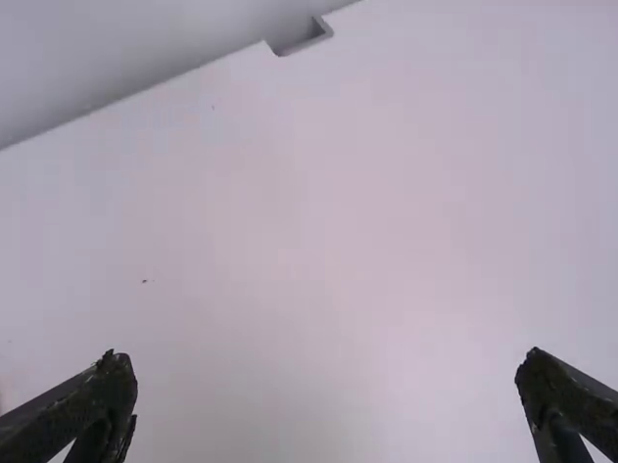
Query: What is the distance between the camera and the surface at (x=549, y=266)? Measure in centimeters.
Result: 29.0 cm
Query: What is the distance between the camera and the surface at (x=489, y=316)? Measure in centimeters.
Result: 27.7 cm
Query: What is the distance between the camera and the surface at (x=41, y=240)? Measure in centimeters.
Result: 30.8 cm
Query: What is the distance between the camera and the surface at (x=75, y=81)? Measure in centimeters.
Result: 35.4 cm
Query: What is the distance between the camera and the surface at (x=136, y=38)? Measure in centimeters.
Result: 35.1 cm
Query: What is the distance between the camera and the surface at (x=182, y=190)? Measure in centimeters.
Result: 32.4 cm
